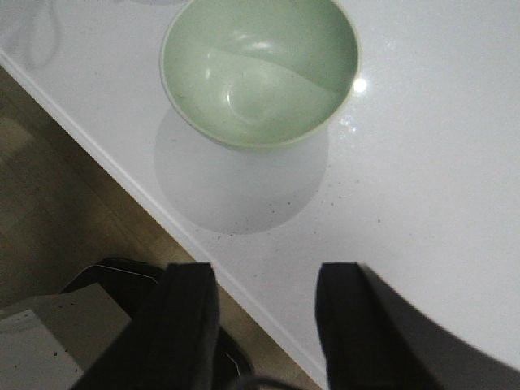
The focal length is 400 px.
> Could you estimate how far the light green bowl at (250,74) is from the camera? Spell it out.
thirty-two centimetres
